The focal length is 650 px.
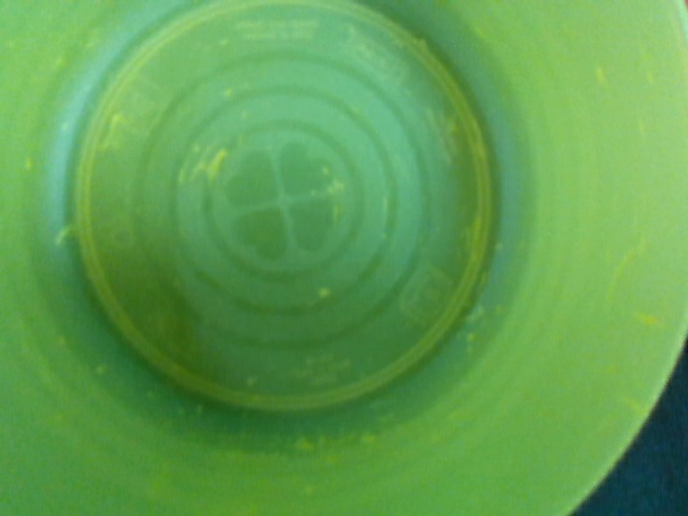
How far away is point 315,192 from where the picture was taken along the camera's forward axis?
12.9 cm

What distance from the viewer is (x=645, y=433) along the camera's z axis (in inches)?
5.12

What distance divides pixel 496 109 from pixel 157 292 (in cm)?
7.5

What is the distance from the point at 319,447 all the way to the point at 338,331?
2.2 cm

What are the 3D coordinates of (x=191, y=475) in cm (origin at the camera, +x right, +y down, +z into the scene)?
(-2.6, 3.7, 11.2)

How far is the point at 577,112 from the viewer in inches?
4.36

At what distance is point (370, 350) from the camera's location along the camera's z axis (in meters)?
0.129

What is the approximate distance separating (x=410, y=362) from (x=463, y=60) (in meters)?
0.060

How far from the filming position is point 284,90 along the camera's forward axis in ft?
0.421

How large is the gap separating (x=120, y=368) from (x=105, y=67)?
0.059m

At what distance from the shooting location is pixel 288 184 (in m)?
0.129

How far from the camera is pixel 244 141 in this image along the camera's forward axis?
129mm

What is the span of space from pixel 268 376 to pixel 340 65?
0.206 ft

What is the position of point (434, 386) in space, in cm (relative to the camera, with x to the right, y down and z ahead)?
(1.7, 2.4, 12.3)

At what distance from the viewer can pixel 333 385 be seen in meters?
0.129

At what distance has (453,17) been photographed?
126 millimetres

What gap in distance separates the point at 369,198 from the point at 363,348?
30 millimetres

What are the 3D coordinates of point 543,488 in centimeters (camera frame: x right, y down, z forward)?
(2.7, 3.1, 8.9)
